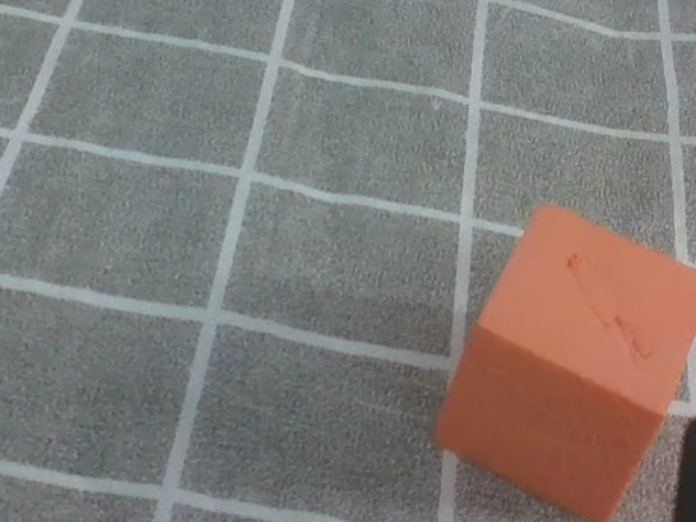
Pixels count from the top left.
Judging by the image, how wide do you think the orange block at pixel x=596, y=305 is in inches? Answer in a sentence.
A grasp on the orange block at pixel x=596, y=305 requires a jaw opening of about 1.3 inches.
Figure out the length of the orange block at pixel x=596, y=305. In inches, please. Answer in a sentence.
The real-world length of the orange block at pixel x=596, y=305 comes to approximately 1.8 inches.
